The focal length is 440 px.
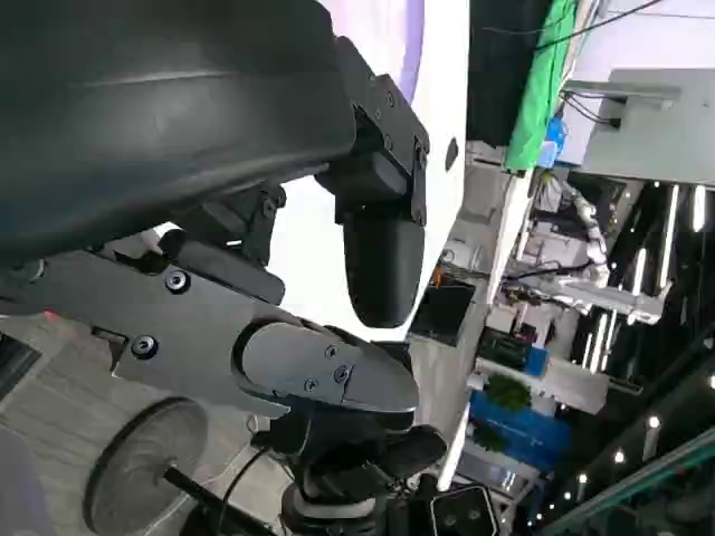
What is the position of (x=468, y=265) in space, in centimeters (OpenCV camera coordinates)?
(65.7, -2.8, 275.9)

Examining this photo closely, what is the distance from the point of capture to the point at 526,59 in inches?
32.77

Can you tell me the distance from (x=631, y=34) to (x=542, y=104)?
4.231 feet

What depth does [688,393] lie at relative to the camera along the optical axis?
10.667ft

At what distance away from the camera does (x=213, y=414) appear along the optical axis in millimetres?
1458

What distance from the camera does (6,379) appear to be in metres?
0.803

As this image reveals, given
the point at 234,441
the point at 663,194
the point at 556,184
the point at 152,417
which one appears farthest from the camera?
the point at 663,194

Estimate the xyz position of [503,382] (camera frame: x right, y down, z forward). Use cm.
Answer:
(147.7, 119.7, 464.3)

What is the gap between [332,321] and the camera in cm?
46.1

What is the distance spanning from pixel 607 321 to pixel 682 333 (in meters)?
0.761

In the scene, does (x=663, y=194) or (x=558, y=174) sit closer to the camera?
(x=558, y=174)

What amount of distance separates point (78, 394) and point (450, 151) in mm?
965

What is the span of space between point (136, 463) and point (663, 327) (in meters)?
4.323

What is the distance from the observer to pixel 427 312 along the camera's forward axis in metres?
2.675

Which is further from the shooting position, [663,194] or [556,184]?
[663,194]

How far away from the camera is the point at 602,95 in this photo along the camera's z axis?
137.5 cm

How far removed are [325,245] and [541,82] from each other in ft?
2.270

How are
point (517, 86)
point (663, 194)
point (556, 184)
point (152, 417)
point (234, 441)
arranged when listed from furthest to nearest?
point (663, 194), point (556, 184), point (234, 441), point (152, 417), point (517, 86)

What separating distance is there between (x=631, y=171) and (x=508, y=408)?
3817 millimetres

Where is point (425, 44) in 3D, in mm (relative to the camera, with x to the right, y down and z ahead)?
(68, -250, 483)

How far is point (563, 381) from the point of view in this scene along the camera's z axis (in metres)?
4.404

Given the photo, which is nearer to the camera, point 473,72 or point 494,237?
point 473,72

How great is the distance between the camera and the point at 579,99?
4.802 feet
